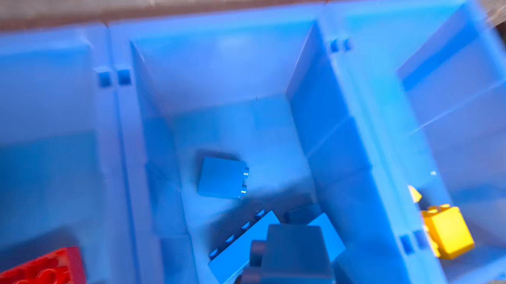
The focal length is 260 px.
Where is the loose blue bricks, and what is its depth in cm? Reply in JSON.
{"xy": [222, 177], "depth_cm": 24.1}
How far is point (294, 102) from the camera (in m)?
0.28
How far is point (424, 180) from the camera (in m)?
0.30
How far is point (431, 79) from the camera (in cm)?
30.1
